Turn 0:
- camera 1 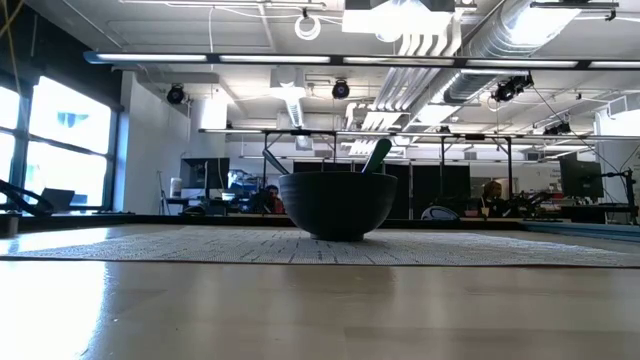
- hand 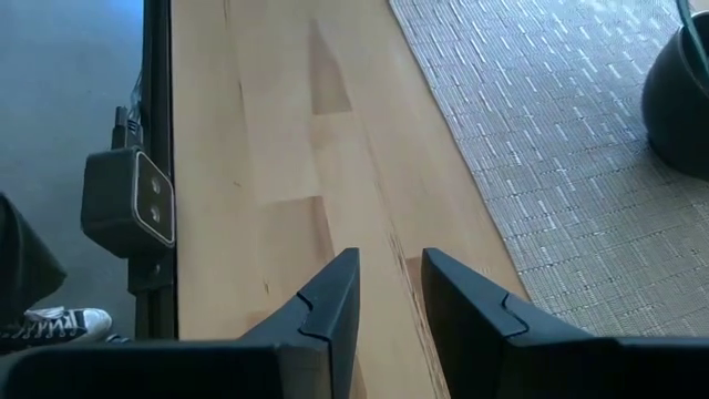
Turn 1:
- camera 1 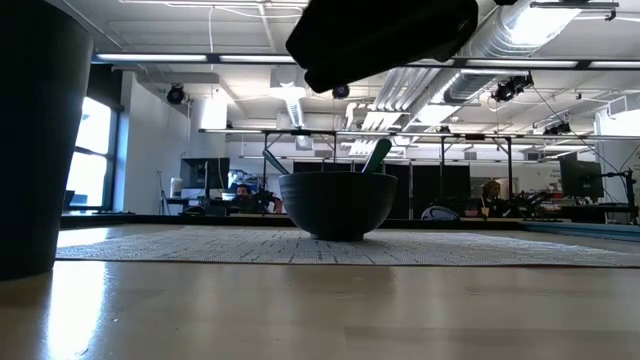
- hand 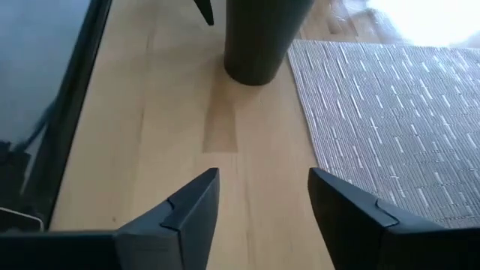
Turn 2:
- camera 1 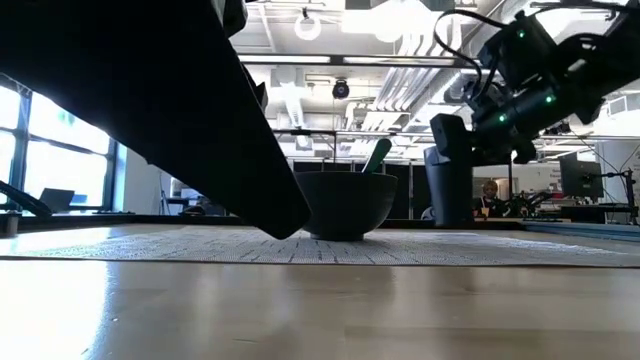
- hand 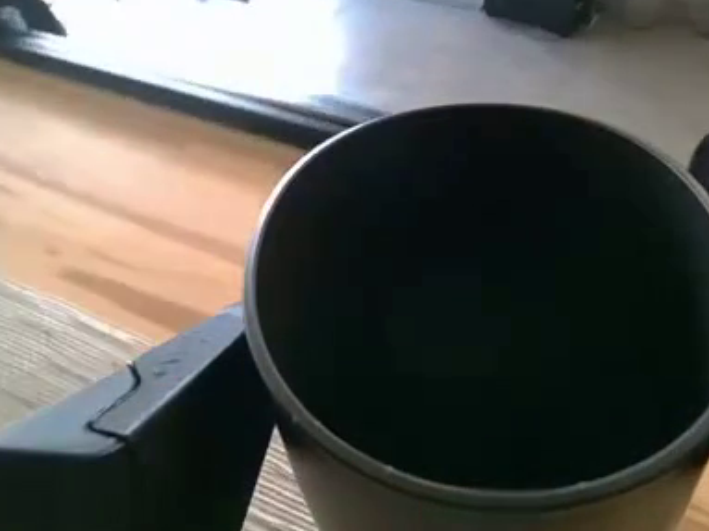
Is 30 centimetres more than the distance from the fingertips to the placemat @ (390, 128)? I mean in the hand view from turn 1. Yes.
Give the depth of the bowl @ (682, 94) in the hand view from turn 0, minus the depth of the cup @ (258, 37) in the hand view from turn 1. 4.0 centimetres.
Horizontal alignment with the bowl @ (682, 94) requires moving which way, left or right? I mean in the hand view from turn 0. Right.
